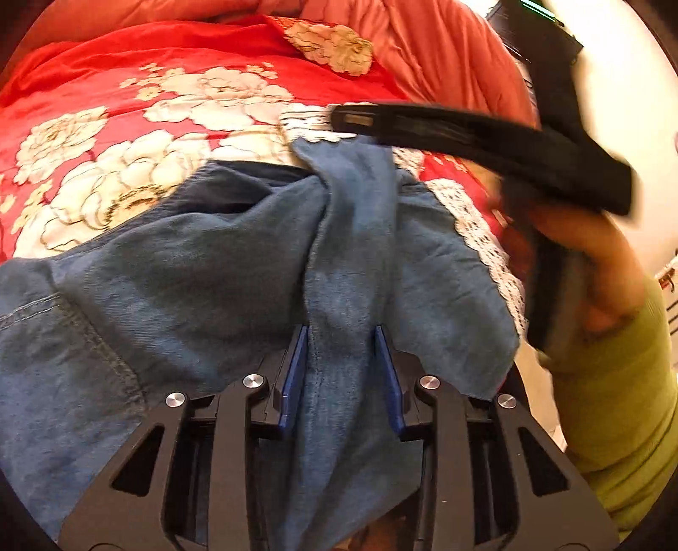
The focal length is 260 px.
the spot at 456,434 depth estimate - 5 centimetres
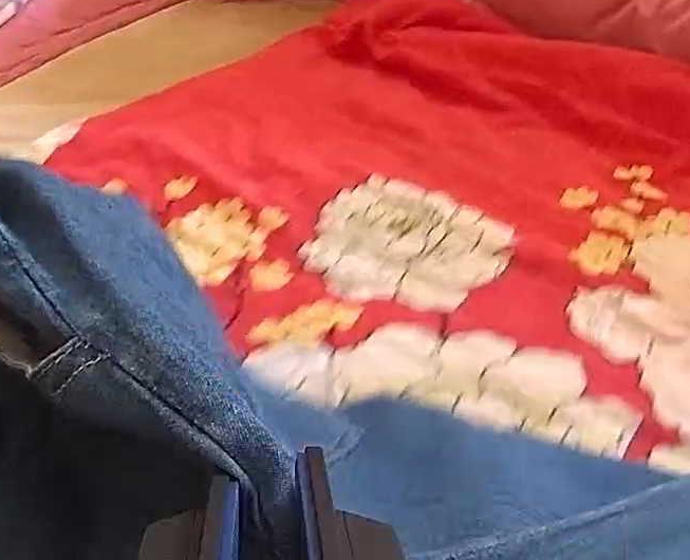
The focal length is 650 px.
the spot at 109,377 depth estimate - 13 centimetres
